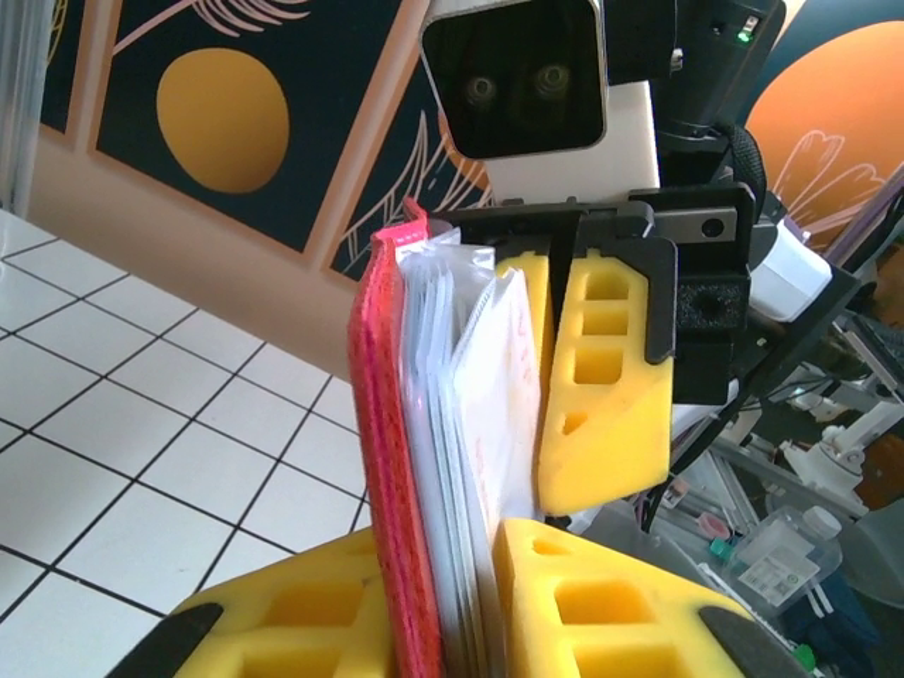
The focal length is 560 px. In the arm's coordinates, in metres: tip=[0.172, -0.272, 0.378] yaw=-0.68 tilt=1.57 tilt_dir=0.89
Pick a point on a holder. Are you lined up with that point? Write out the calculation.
Holder: at (389, 468)
Going straight down, the gripper lands at: (457, 545)
Offset right in the picture ≈ -0.021 m
Offset up in the picture ≈ -0.019 m (measured parallel to the ground, though from here the point appears above the landing spot)
Picture right, in the arm's axes = (cos(yaw), sin(yaw)) = (cos(-0.68), sin(-0.68)) = (0.778, -0.629)
Picture up, in the arm's axes = (-sin(yaw), cos(yaw)) = (0.629, 0.778)
Move = offset right × picture right + offset up × picture up = -0.021 × (0.778, -0.629) + (-0.019) × (0.629, 0.778) = (-0.028, -0.002) m
New position = tip + move = (0.172, -0.272) + (-0.028, -0.002) = (0.144, -0.274) m
Length of the move = √((-0.028)² + (-0.002)²) = 0.028 m
Lined up (within 0.02 m)? 0.028 ≥ 0.02, so no
